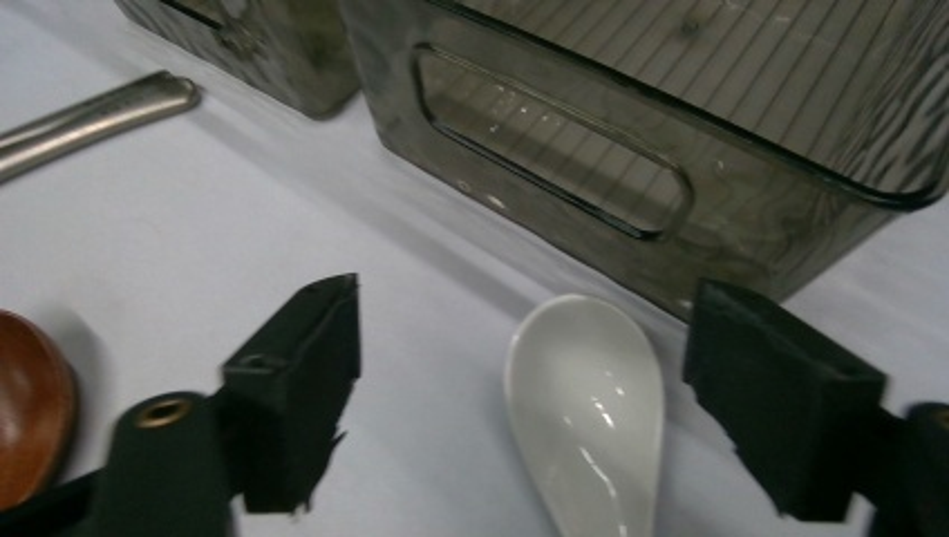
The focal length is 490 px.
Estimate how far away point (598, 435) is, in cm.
12.7
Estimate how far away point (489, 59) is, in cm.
11.7
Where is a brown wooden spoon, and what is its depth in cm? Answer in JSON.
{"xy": [36, 390], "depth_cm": 14.4}
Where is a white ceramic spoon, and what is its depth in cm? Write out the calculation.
Position in the image: (580, 379)
Edge pixels: (511, 416), (663, 416)
Span in the image = 663 - 511 = 152 px
Actual span ≈ 4.0 cm
Distance from the camera = focal length · actual span / span in the image = 490 · 4.0 / 152 = 12.9 cm
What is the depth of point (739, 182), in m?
0.10
